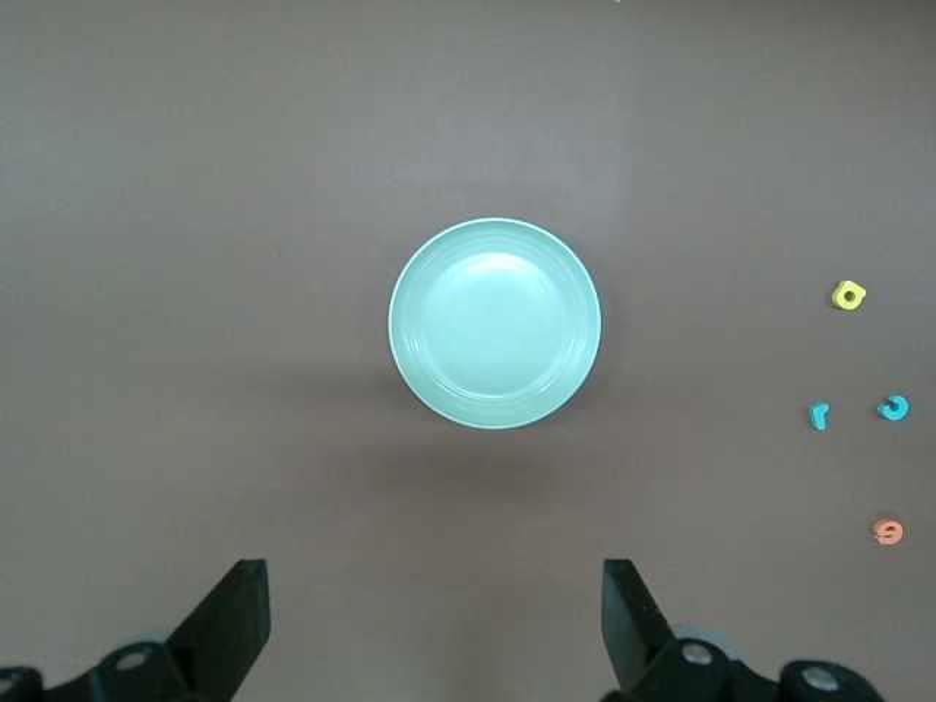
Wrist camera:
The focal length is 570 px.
Operator: Find the true width of the green plate. (Unit: meters)
Robot: 0.196
Operator: How far does the green plate lie from the point of view of this shot? (Unit: meters)
Robot: 0.545
